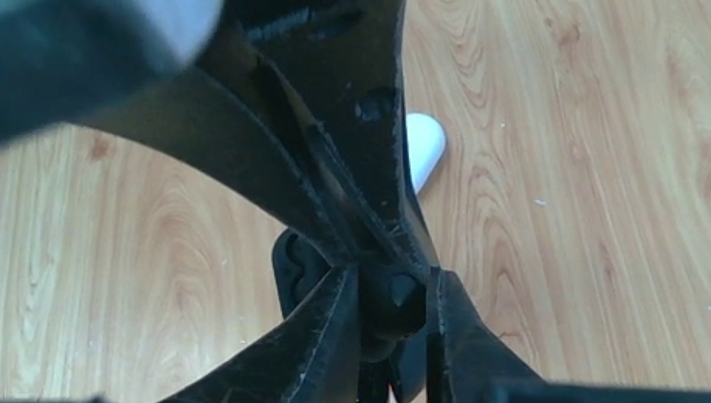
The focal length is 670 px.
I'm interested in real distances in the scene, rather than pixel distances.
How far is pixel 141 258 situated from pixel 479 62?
0.273 meters

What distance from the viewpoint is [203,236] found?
0.441m

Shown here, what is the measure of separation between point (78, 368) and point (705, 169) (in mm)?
427

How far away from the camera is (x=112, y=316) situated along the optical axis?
16.56 inches

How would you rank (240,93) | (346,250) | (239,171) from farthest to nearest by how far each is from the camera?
1. (346,250)
2. (239,171)
3. (240,93)

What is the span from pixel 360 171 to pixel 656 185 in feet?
1.217

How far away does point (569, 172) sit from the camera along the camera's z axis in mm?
447

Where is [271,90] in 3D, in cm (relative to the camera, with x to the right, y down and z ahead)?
(-1.3, -1.8, 11.1)

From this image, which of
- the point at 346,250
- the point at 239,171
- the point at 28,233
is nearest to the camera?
the point at 239,171

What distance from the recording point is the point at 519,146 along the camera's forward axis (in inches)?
18.05

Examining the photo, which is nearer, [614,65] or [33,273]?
[33,273]

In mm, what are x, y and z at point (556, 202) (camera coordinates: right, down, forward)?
(136, 1, 438)

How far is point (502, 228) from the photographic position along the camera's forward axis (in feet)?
1.418

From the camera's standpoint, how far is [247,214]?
1.464 ft

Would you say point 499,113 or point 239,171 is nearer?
point 239,171

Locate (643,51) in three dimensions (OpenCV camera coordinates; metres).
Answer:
(0.220, -0.114, 0.489)

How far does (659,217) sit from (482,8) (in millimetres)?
210

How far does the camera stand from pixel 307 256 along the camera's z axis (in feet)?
0.632

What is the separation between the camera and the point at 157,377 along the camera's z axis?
403mm

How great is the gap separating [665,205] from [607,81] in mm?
105

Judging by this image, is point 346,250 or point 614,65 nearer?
point 346,250

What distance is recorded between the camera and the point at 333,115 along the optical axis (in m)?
0.115

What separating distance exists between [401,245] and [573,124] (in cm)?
34.9
